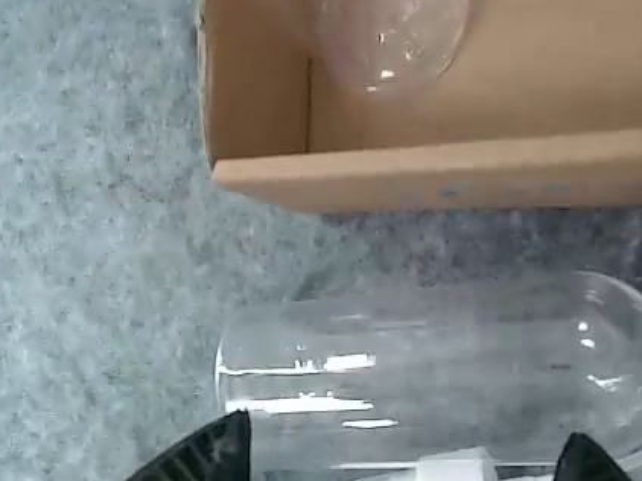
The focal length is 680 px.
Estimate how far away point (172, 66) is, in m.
0.22
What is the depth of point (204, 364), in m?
0.21
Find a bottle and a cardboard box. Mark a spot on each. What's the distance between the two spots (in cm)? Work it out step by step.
Bottle: pixel (382, 379), depth ≈ 18.8 cm
Cardboard box: pixel (609, 81), depth ≈ 16.8 cm
Gap across the image ≈ 9.1 cm
Depth gap = 18.8 - 16.8 = 2.0 cm
Distance = sqrt(gap across the image^2 + depth gap^2) = sqrt(9.1^2 + 2.0^2) = 9.3 cm
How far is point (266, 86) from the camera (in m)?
0.17
